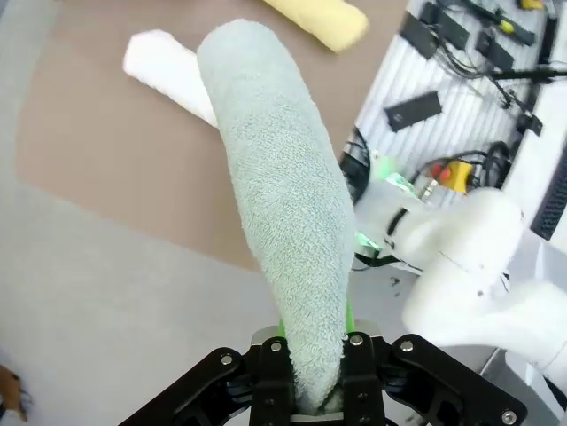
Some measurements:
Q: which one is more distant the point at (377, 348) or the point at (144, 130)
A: the point at (144, 130)
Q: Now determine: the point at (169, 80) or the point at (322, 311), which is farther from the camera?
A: the point at (169, 80)
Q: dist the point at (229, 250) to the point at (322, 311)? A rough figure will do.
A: 47 centimetres
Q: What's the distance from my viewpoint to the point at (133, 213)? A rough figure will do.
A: 50 centimetres
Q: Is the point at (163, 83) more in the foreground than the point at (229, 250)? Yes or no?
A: yes
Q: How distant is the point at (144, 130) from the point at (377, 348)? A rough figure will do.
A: 48 centimetres
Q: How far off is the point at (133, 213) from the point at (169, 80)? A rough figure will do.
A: 23 centimetres
